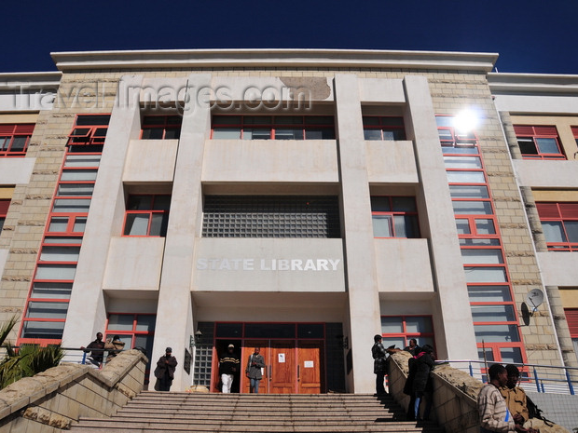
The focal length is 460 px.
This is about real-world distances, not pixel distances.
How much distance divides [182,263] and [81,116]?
898cm

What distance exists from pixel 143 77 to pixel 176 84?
5.38 ft

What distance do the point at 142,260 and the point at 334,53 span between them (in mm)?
12418

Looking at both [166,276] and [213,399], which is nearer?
[213,399]

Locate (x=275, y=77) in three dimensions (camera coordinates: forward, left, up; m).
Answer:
(20.40, 0.60, 6.15)

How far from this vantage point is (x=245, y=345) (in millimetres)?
16719

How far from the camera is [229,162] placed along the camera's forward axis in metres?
18.5

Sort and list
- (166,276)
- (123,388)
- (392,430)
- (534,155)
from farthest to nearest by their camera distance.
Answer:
(534,155), (166,276), (123,388), (392,430)

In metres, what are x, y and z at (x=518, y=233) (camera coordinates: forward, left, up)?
(17.61, -8.67, -0.63)

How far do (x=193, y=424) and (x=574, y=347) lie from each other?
13.6 metres

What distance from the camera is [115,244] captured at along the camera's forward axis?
16.9m

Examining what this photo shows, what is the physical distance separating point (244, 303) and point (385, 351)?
5.99 meters

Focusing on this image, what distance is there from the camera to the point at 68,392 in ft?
28.2

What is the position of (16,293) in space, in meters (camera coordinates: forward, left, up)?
(16.41, 9.84, -2.79)

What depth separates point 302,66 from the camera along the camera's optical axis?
68.7ft

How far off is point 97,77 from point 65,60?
6.05ft

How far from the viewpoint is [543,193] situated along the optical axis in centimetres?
1889

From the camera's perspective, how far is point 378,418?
995 centimetres

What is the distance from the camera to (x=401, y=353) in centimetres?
1202

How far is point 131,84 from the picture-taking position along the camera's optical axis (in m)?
20.3

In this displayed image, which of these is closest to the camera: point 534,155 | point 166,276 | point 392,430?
point 392,430

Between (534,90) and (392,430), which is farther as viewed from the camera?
(534,90)

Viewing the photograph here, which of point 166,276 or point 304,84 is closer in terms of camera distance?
point 166,276
